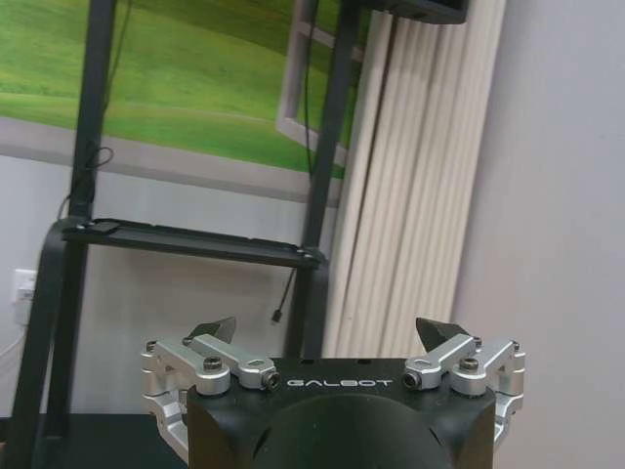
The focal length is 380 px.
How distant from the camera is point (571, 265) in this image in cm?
81.3

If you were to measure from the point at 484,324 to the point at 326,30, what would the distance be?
89.0cm

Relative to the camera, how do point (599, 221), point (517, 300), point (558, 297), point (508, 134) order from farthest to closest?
1. point (508, 134)
2. point (517, 300)
3. point (558, 297)
4. point (599, 221)

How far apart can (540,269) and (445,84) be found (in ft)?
1.697

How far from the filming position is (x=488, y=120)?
107.1 cm

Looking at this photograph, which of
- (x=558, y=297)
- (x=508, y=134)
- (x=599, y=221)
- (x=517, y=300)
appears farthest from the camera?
(x=508, y=134)

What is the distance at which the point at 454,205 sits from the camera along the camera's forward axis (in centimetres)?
104.4

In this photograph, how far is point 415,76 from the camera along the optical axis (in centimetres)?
96.4

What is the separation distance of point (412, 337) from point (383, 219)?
1.137 ft

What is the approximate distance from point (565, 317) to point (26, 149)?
124.8 cm

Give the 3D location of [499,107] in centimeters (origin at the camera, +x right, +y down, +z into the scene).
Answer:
(52.6, -35.7, 104.3)

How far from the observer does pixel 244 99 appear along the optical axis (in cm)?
98.6

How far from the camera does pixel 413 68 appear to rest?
959mm

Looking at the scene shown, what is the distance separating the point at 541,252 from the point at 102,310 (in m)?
1.076

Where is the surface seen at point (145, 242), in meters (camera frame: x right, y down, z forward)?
(-0.291, 0.009, 0.687)

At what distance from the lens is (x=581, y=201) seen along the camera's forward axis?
0.809m

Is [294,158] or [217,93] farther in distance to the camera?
[294,158]

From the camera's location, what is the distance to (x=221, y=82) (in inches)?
37.96

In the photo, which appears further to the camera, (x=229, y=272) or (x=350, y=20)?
(x=229, y=272)

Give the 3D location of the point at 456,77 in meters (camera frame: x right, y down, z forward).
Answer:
(0.390, -0.420, 0.997)

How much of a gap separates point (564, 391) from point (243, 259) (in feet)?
2.366

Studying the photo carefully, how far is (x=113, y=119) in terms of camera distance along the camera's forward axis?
907 millimetres

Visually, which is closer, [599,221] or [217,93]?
[599,221]
